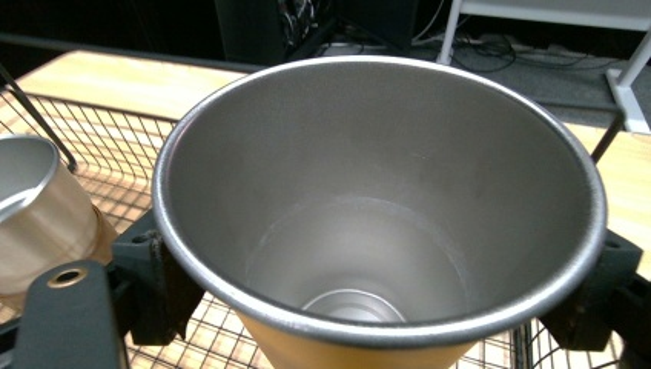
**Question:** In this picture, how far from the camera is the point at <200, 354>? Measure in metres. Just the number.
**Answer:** 0.185

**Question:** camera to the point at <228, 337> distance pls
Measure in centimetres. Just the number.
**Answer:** 19.0

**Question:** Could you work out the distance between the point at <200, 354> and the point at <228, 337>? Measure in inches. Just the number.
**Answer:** 0.7

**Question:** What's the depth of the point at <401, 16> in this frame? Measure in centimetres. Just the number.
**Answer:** 138.6

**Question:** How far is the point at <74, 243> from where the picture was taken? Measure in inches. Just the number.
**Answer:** 7.5

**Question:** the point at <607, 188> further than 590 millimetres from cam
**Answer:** No

